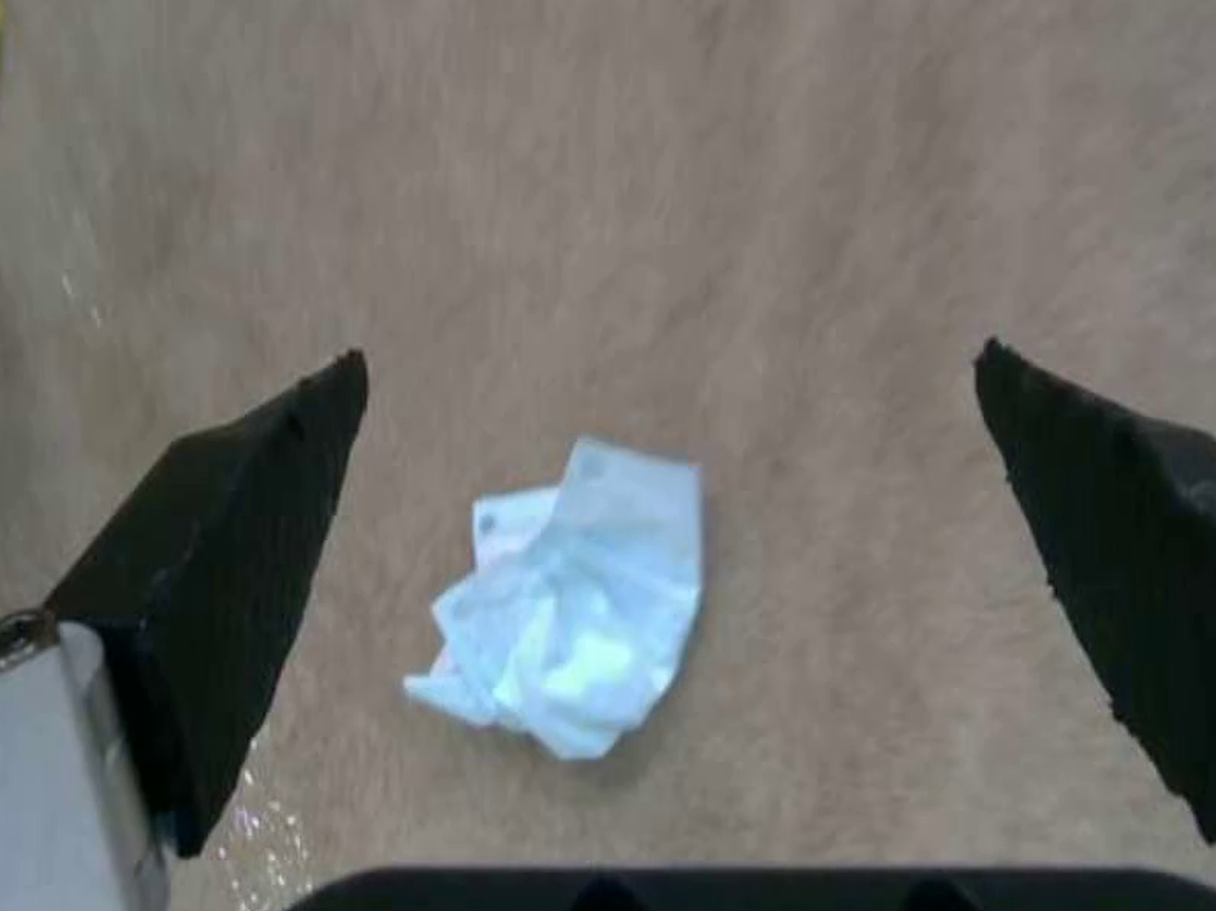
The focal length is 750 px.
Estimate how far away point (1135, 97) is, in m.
0.296
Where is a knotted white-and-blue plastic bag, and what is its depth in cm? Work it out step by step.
Position in the image: (565, 628)
Edge pixels: (474, 554), (688, 635)
Apparent size = sqrt((688 - 474)^2 + (635 - 554)^2) = 229 px
Actual size ≈ 9.6 cm
Distance = focal length * actual size / apparent size = 750 * 9.6 / 229 = 31.4 cm
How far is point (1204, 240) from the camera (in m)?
0.285
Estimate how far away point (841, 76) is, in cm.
32.0
